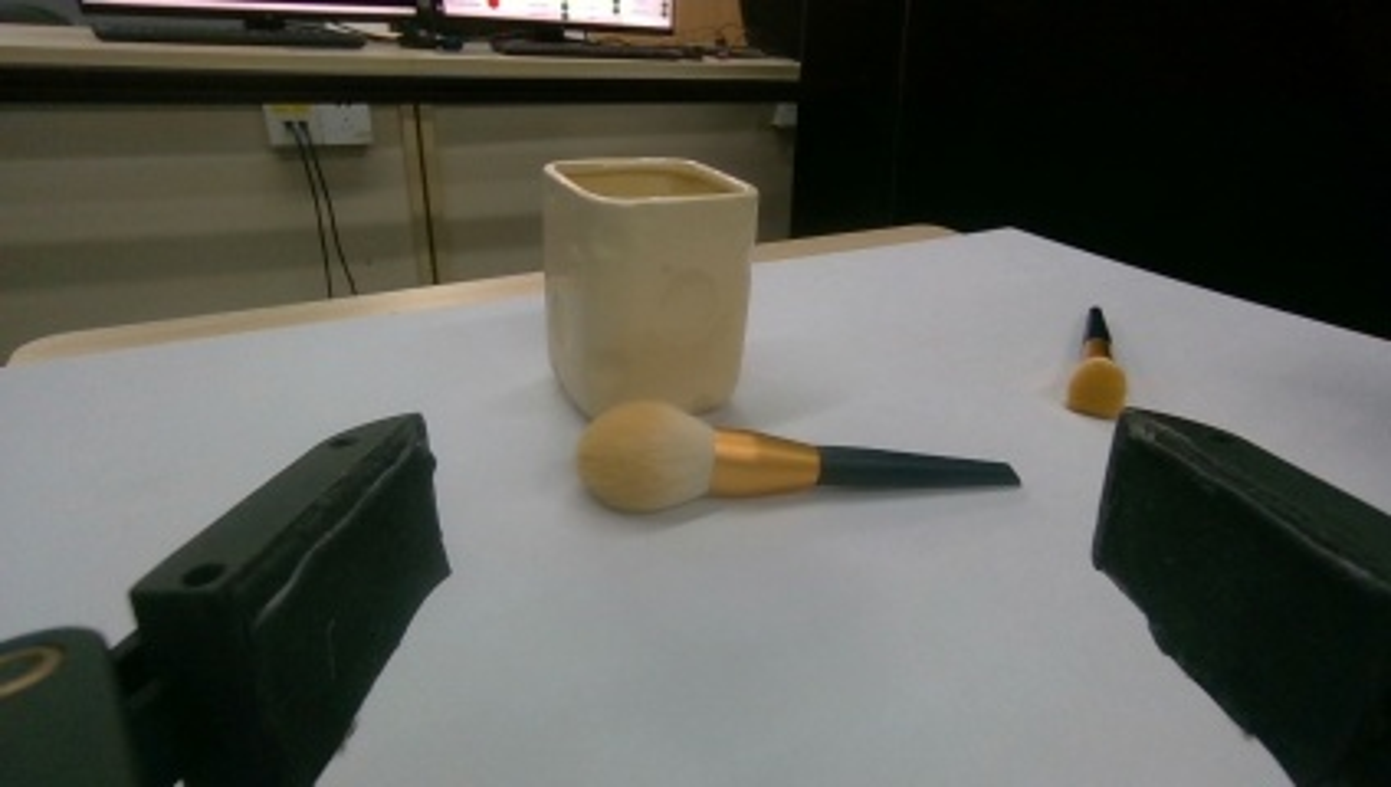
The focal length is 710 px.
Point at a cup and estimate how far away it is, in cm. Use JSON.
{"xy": [651, 218], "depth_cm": 28.6}
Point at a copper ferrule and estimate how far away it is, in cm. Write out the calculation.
Position in the image: (766, 467)
Endpoints: (716, 464), (818, 464)
Apparent span = 818 - 716 = 102 px
True span ≈ 4.3 cm
Depth = focal length × true span / apparent span = 710 × 4.3 / 102 = 29.9 cm
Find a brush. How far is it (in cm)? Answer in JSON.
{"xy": [657, 460], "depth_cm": 27.3}
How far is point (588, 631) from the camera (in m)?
0.228
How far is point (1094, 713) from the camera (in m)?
0.212
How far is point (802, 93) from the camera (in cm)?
140.6
